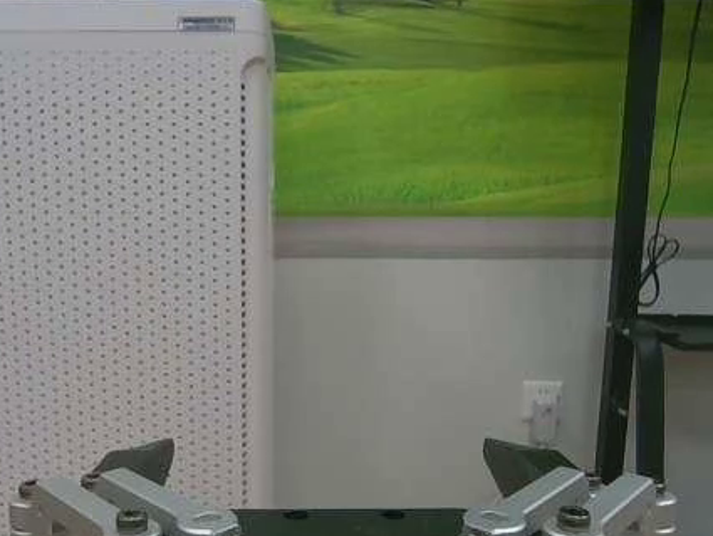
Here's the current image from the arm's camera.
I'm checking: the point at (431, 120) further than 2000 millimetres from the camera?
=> no
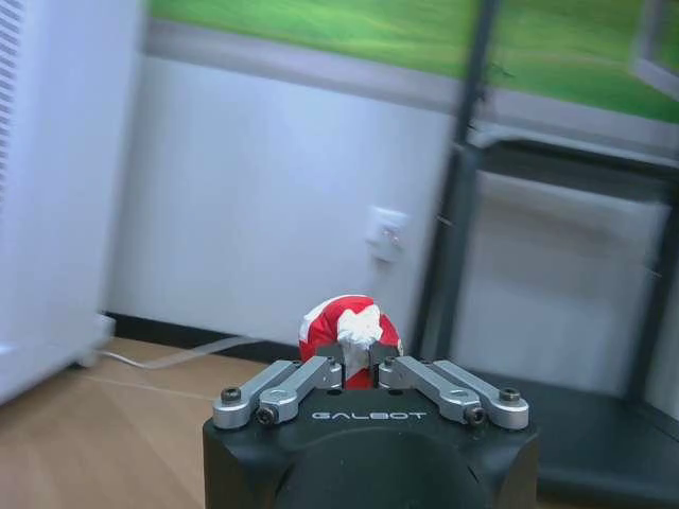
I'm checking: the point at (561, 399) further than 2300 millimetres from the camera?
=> no
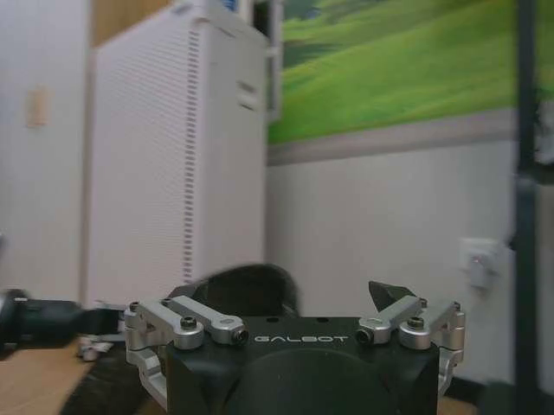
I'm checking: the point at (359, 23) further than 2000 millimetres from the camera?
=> no
